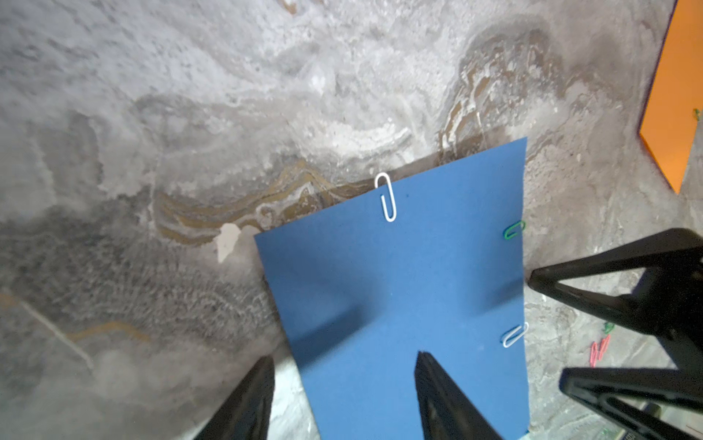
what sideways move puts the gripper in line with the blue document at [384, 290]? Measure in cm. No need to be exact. right 2 cm
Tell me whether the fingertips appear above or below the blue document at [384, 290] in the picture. below
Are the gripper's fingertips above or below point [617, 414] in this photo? above
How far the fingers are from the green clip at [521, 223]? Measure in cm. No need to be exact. 13 cm
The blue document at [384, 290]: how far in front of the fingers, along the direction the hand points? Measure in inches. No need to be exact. 1 in
